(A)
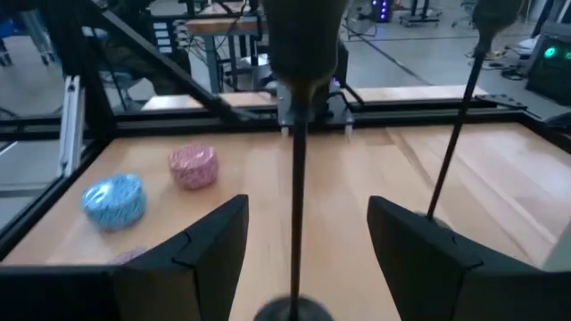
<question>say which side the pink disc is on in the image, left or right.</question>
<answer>Left.</answer>
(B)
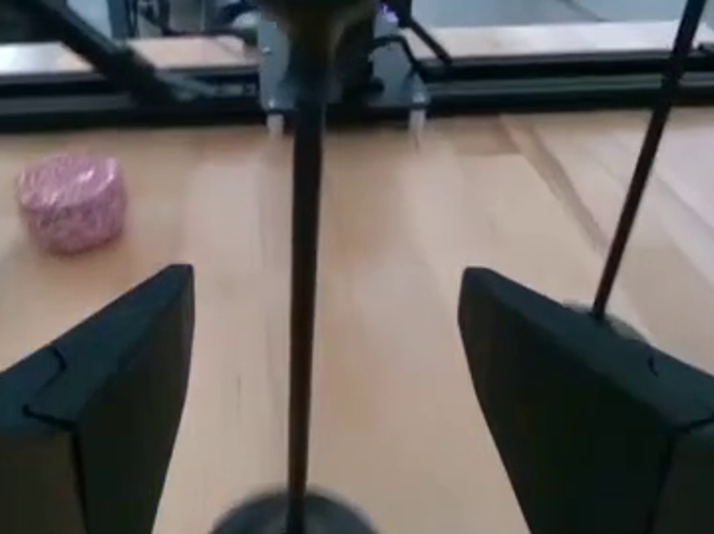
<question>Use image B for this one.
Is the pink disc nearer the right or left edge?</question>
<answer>Left.</answer>
